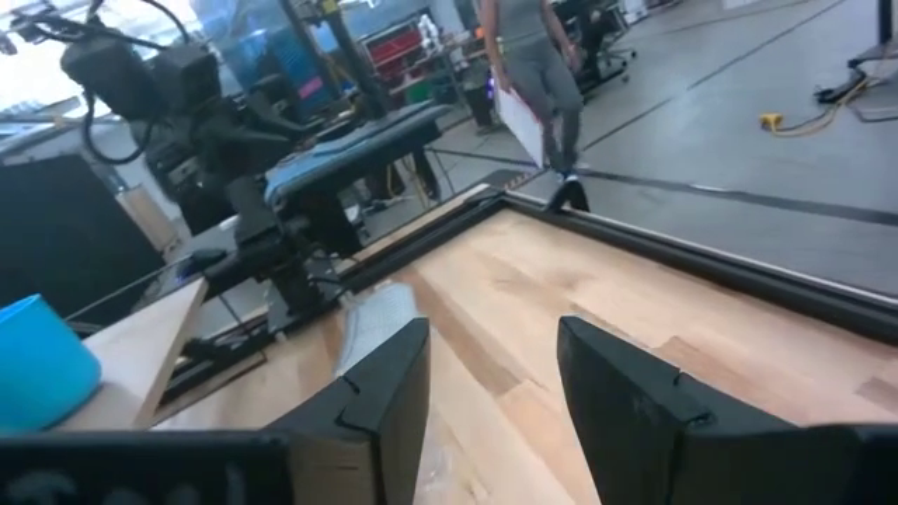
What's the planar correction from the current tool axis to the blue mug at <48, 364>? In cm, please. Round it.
The gripper should go 33 centimeters left and 15 centimeters down.
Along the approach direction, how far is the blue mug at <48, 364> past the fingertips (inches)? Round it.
I'd say 8 inches.
